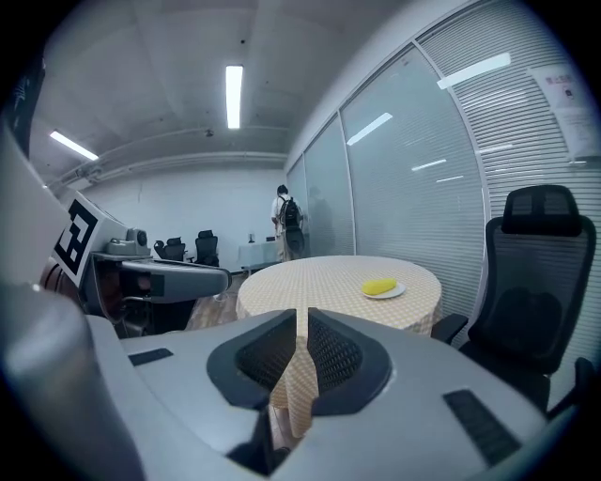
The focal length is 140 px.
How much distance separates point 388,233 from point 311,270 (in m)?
0.70

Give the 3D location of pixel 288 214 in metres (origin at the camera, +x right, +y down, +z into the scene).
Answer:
(-0.190, -0.389, 2.172)

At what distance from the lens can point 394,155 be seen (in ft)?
2.82

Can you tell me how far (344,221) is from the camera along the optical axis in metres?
1.52

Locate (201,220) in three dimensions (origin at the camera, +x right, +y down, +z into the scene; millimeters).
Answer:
(-2279, -446, 2848)

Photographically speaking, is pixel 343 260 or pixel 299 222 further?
pixel 299 222

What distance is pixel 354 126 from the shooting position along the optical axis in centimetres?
115.6

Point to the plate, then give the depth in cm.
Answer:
(398,289), 44.3 cm

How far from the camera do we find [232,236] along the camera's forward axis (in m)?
3.10

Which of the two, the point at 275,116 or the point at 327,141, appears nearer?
the point at 327,141

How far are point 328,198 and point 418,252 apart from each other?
122.9 cm

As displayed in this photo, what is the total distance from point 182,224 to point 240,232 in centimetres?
140.7

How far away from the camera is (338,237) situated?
1.65m

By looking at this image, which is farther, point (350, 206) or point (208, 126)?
point (208, 126)

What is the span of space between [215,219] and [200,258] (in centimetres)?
96.9

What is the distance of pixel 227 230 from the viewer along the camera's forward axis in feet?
10.05

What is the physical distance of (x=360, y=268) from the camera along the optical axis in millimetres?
787

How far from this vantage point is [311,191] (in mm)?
2180
